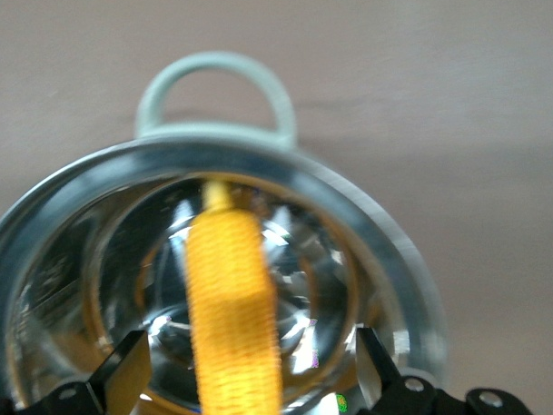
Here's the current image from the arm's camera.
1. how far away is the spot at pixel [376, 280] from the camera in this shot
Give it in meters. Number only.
0.185
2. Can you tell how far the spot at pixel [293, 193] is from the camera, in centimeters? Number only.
17.0
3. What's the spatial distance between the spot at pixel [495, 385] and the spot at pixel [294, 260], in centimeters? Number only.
23.1
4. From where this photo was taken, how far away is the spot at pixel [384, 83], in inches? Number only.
10.6
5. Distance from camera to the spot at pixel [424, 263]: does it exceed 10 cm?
yes
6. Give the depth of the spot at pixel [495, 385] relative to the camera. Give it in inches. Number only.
12.1
